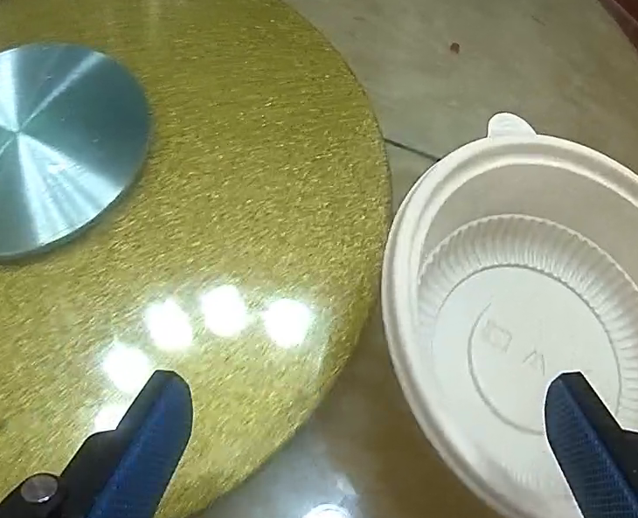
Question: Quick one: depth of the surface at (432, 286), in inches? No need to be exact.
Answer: Around 7in.

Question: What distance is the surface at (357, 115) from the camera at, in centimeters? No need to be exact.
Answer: Around 25cm.

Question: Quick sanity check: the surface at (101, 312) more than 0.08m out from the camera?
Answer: Yes.

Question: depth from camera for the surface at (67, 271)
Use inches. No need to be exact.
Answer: Around 7in.

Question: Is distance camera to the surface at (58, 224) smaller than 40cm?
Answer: Yes.

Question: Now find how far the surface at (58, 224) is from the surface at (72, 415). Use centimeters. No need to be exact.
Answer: Around 7cm.

